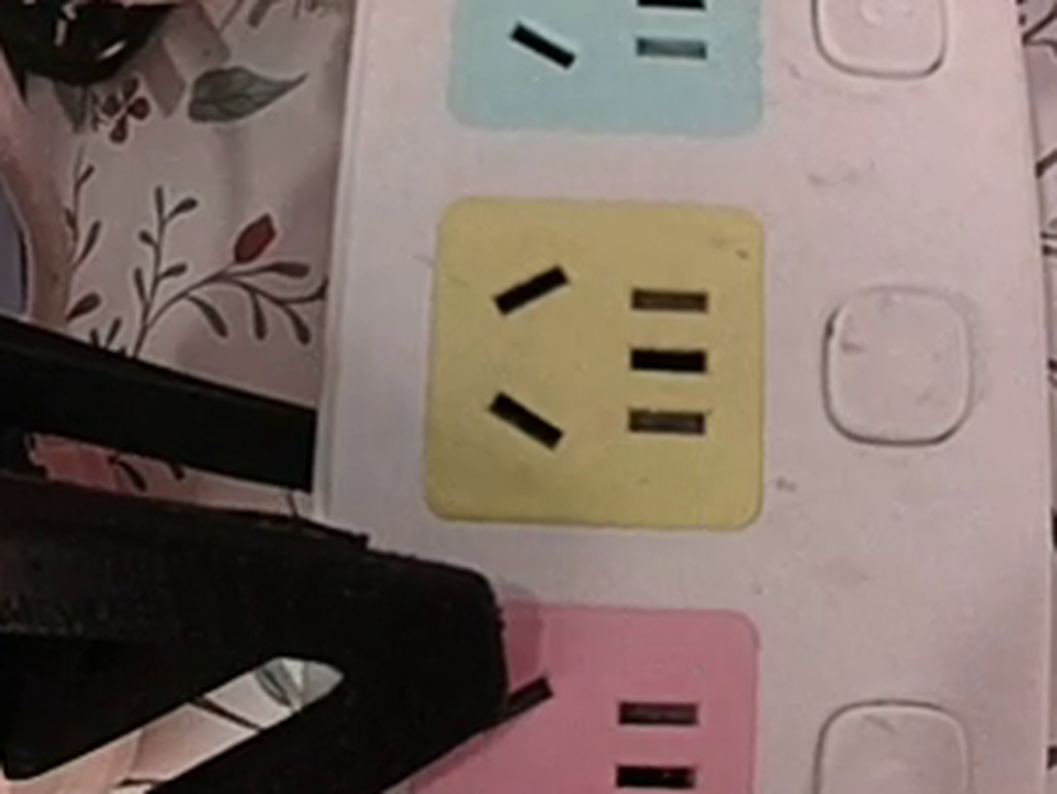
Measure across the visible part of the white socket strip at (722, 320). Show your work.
Real size ≈ 7.6 cm
Edges: (328, 300), (1045, 337)
Size in pixels = √((1045 − 328)² + (337 − 300)²) = 718 px
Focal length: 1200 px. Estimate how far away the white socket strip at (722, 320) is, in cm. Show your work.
Distance from the camera = focal length × real size ÷ size in pixels = 1200 × 7.6 ÷ 718 = 12.7 cm
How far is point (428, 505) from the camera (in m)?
0.120
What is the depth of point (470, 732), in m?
0.110
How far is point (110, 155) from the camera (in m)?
0.250
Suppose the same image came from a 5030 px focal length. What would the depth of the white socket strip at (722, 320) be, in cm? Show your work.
Distance from the camera = focal length × real size ÷ size in pixels = 5030 × 7.6 ÷ 718 = 53.2 cm
